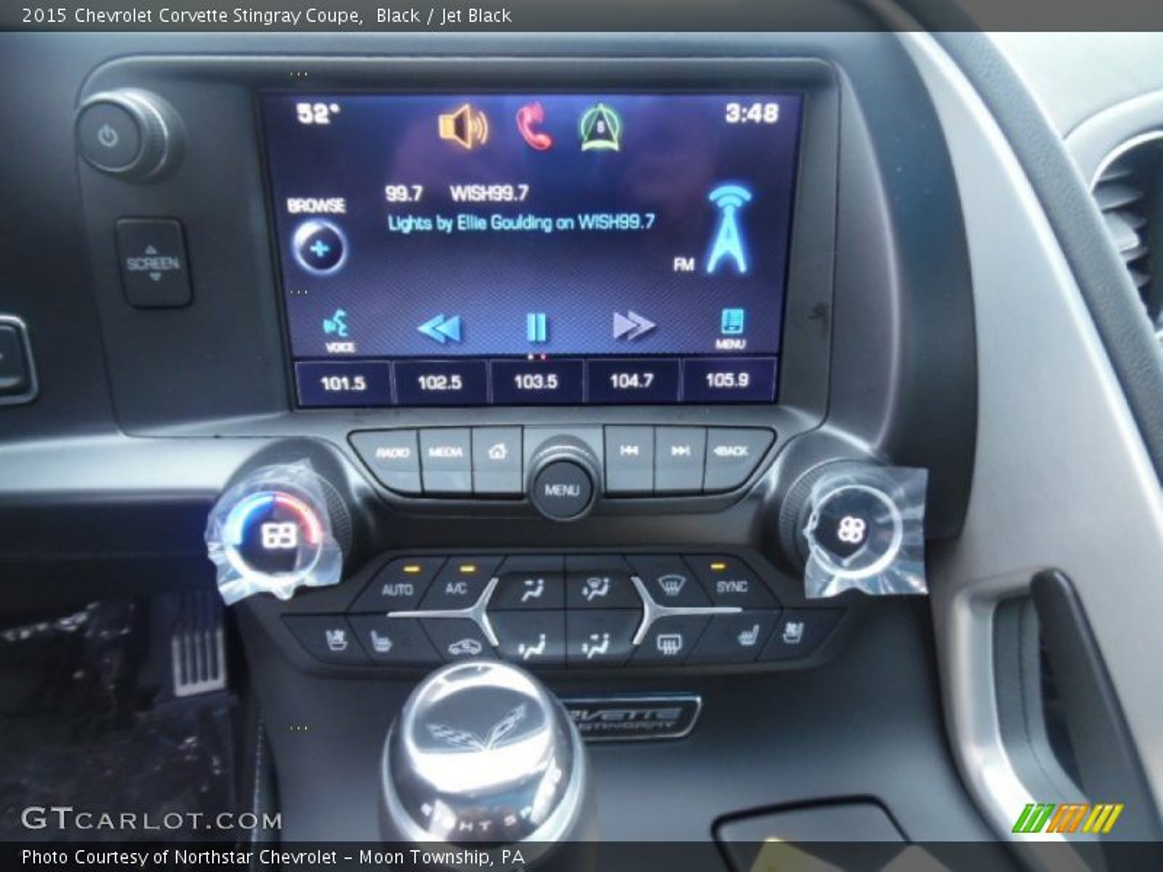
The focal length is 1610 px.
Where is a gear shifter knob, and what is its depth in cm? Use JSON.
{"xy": [483, 762], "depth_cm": 45.9}
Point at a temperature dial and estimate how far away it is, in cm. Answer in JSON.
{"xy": [278, 534], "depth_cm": 53.4}
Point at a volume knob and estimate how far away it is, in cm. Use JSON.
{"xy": [130, 134], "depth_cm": 51.9}
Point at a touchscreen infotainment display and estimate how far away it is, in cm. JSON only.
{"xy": [532, 246], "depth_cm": 54.4}
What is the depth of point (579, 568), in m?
0.577
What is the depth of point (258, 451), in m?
0.560
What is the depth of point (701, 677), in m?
0.596
